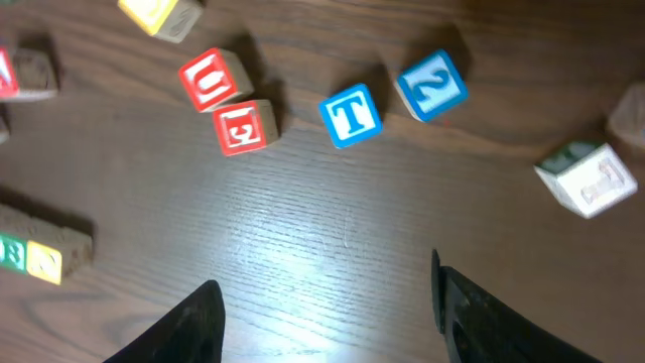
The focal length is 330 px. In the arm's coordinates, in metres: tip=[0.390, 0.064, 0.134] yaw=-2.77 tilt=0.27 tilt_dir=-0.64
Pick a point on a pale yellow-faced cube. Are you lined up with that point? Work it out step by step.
Pale yellow-faced cube: at (166, 18)
Where the gripper would land: (350, 188)
Gap right in the picture ≈ -0.113 m
Gap up in the picture ≈ 0.112 m
Picture right, in the arm's axes = (cos(yaw), sin(yaw)) = (cos(-2.77), sin(-2.77)) = (-0.932, -0.363)
Picture up, in the arm's axes = (-sin(yaw), cos(yaw)) = (0.363, -0.932)
Move = gap right × picture right + gap up × picture up = -0.113 × (-0.932, -0.363) + 0.112 × (0.363, -0.932) = (0.146, -0.063) m
New position = tip + move = (0.390, 0.064) + (0.146, -0.063) = (0.536, 0.001) m
Distance to move = √(0.146² + (-0.063)²) = 0.159 m
Lined up (within 0.02 m)? 0.159 ≥ 0.02, so no
